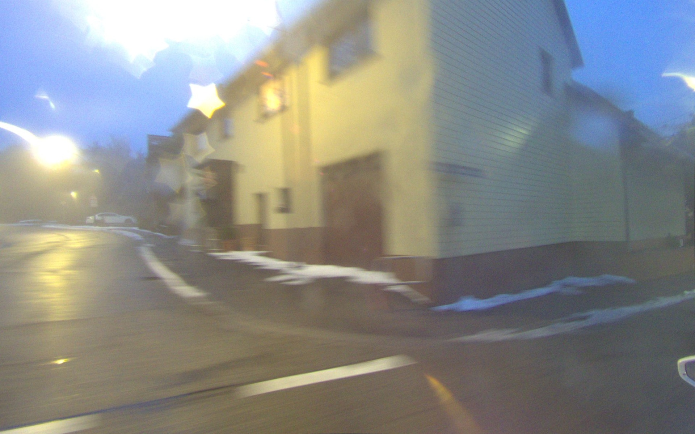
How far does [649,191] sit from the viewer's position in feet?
40.0

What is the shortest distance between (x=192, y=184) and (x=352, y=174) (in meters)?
11.4

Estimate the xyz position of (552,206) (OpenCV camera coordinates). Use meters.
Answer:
(5.69, -0.36, 10.01)

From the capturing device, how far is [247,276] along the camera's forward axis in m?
8.19

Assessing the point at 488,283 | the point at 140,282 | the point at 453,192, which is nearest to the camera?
the point at 453,192

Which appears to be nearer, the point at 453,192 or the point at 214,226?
the point at 453,192

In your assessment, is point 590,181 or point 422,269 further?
point 590,181

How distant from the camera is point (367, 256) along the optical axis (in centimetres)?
779

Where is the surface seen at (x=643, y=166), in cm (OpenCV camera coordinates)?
(971, -168, 1179)

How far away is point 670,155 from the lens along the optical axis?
12.0 m

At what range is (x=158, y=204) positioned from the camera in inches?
870

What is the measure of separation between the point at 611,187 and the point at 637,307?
466 centimetres

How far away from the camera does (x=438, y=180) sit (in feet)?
21.0

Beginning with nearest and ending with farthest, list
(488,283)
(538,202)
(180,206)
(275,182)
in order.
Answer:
1. (488,283)
2. (538,202)
3. (275,182)
4. (180,206)

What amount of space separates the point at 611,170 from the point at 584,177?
68 cm

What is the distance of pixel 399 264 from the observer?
22.2 feet

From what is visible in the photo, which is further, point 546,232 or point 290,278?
point 546,232

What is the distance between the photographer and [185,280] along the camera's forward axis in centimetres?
787

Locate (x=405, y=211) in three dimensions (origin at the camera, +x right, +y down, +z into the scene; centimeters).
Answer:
(105, -14, 675)

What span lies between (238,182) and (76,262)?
526 centimetres

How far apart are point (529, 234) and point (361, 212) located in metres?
4.37

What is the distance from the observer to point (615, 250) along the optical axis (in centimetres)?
1022

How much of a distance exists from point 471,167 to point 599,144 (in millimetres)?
6261
